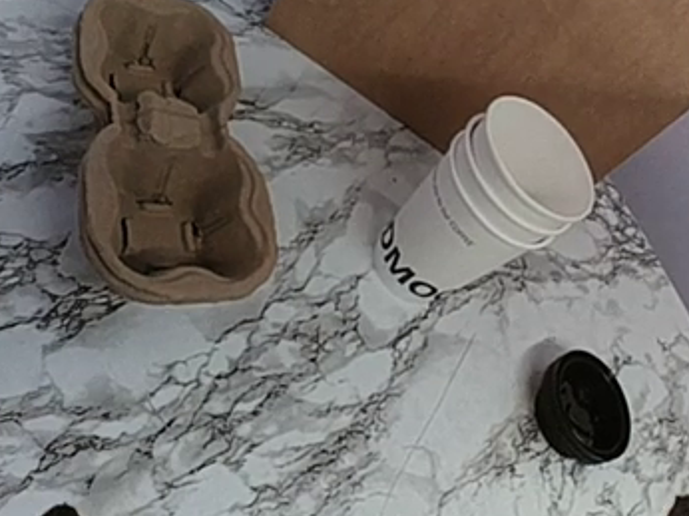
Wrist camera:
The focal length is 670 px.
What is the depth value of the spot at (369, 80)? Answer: Looks like 0.545 metres.
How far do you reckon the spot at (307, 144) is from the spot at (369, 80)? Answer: It comes to 0.093 metres.
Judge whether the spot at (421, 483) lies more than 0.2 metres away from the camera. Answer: Yep.
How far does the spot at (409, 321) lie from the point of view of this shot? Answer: It's 0.464 metres away.
